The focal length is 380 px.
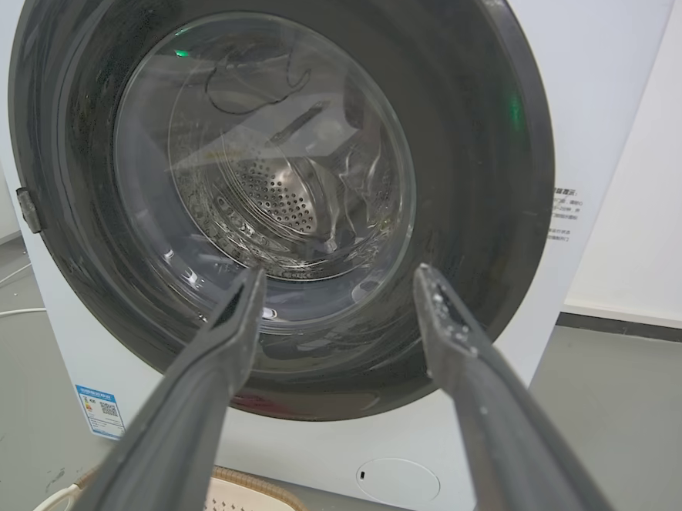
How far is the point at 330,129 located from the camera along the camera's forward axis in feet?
1.181

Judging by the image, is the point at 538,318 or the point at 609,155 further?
the point at 538,318

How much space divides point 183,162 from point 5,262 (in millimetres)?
1199

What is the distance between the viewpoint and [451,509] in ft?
1.725

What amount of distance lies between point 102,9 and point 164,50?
0.053 m

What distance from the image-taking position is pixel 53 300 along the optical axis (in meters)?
0.480

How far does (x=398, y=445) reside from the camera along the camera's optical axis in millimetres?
489

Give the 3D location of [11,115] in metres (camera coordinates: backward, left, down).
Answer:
(-0.346, 0.314, -0.134)

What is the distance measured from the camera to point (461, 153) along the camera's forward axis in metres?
0.284

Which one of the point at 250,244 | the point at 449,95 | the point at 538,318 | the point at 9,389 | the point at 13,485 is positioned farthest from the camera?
the point at 9,389

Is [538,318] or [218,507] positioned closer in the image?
[538,318]

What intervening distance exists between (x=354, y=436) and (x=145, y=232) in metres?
0.360

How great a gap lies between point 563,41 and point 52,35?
0.403 meters

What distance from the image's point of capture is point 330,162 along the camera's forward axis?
1.244ft

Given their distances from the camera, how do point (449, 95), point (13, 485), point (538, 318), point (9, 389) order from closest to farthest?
point (449, 95) → point (538, 318) → point (13, 485) → point (9, 389)

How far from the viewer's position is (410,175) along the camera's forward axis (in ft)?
1.053

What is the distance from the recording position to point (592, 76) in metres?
0.266

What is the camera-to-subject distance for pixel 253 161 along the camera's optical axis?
39.4 centimetres

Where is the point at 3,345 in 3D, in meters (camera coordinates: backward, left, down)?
(-0.842, 0.783, 0.208)

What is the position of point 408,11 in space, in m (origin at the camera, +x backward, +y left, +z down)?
(-0.252, -0.044, -0.162)

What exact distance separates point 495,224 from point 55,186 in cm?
41.5

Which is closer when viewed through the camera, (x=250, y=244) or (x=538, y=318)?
(x=538, y=318)

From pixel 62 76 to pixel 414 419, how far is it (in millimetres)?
507
